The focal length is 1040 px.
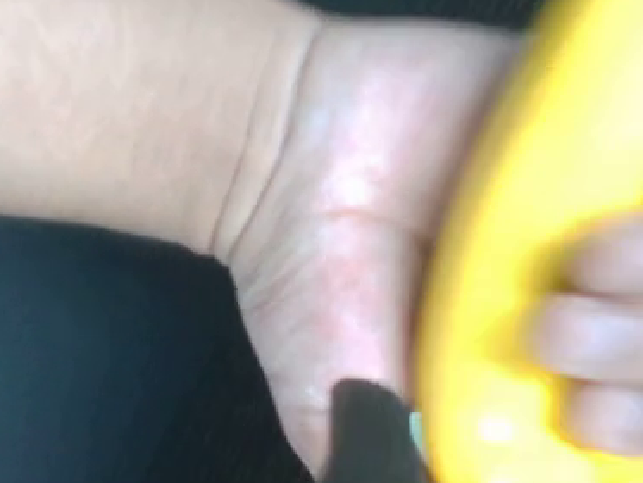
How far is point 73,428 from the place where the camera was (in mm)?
451

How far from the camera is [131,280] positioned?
1.444ft

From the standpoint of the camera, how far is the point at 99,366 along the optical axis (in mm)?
445

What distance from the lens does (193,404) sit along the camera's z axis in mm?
441

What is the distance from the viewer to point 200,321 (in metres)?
0.44

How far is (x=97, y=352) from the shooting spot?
44.5 cm

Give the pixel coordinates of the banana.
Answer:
(555, 216)
